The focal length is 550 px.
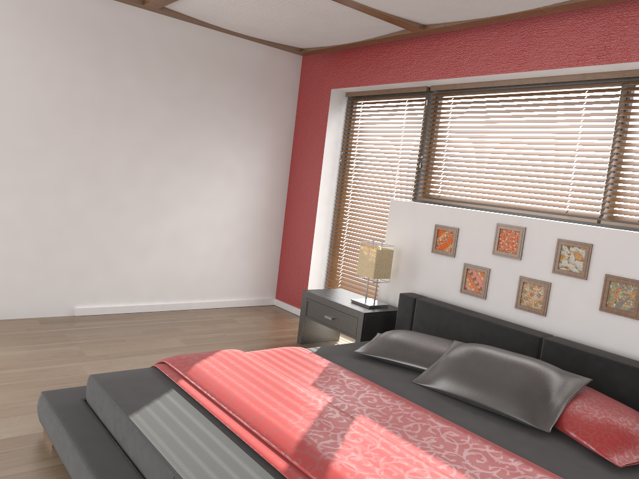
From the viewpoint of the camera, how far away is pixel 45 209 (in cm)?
411

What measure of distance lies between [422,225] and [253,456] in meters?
2.42

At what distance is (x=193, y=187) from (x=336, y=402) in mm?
2941

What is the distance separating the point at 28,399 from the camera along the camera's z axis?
9.22ft

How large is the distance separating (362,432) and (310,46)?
11.4 ft

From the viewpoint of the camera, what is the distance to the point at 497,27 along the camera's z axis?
3636 millimetres

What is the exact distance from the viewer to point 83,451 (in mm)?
2027

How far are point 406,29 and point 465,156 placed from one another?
984 mm

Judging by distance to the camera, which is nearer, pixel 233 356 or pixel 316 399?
pixel 316 399

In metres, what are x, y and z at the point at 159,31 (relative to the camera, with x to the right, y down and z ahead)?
(-1.28, -1.66, 4.43)

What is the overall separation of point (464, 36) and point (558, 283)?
1830mm

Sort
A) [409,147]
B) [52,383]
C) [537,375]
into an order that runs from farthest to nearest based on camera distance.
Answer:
[409,147], [52,383], [537,375]

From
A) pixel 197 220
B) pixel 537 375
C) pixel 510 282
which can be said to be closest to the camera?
pixel 537 375

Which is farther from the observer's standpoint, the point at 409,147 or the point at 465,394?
the point at 409,147

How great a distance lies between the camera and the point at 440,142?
4.18 meters

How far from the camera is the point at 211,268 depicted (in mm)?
5047

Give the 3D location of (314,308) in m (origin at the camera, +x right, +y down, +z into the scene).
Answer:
(-0.04, 0.52, 4.19)

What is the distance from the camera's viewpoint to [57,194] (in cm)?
414

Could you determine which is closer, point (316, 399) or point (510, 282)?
point (316, 399)

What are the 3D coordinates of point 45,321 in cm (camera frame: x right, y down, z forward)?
(-204, 61, 412)

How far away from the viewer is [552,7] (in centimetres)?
303

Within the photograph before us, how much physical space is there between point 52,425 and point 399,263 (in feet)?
8.43

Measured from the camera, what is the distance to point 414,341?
10.2 ft
